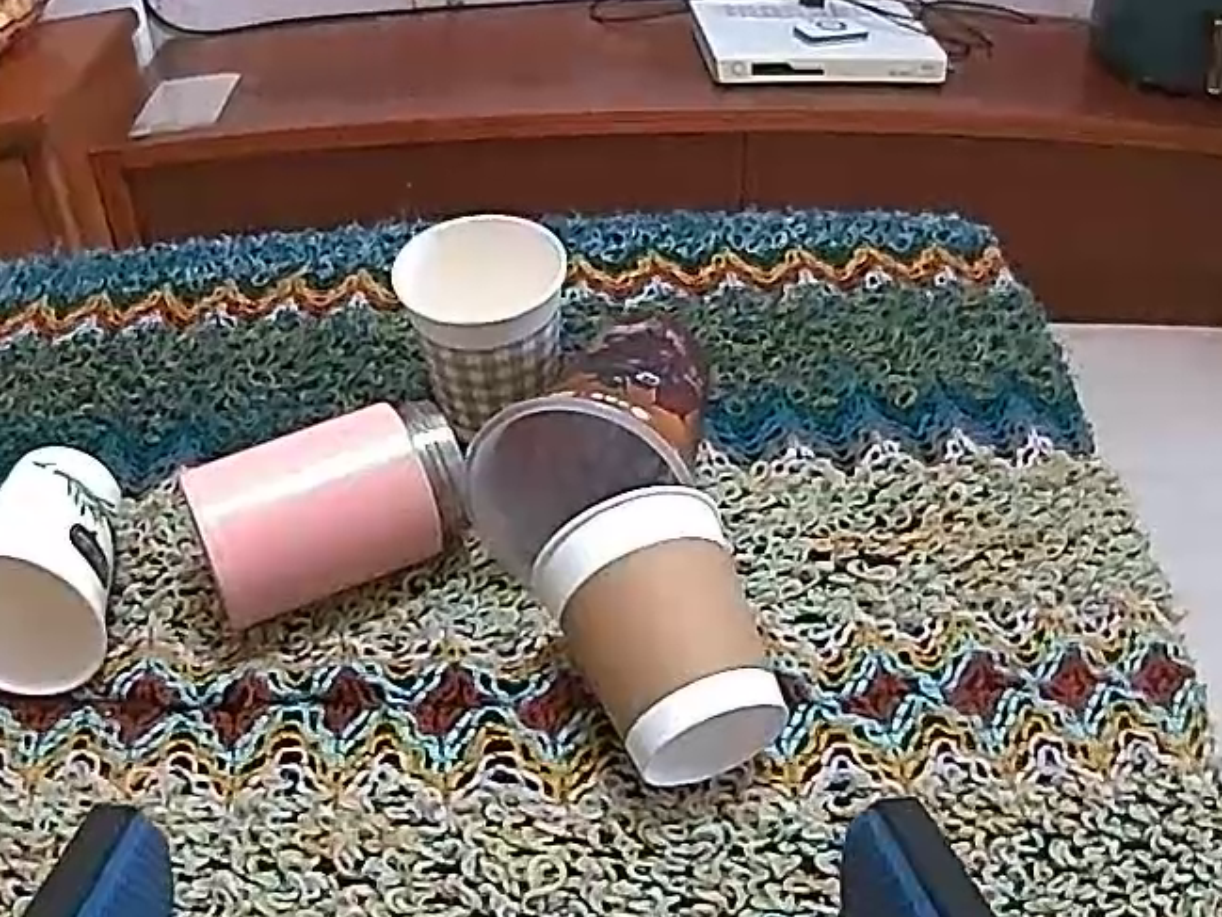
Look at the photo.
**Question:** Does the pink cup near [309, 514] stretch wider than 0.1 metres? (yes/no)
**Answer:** No.

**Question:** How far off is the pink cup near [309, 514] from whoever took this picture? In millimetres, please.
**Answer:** 423 millimetres.

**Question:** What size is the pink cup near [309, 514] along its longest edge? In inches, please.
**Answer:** 3.9 inches.

